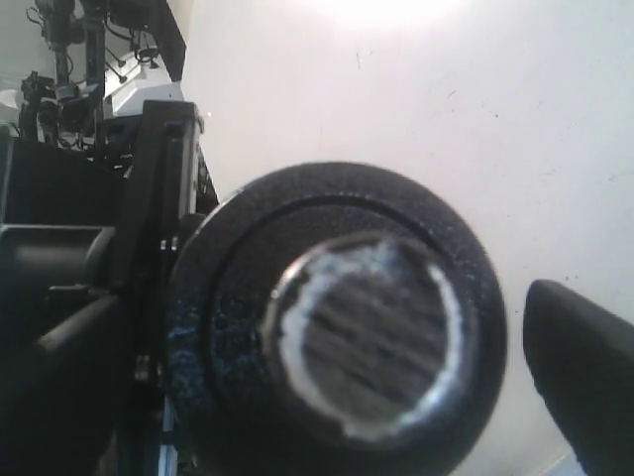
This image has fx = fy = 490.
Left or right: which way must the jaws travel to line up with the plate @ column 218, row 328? For the plate @ column 218, row 328, it's left.
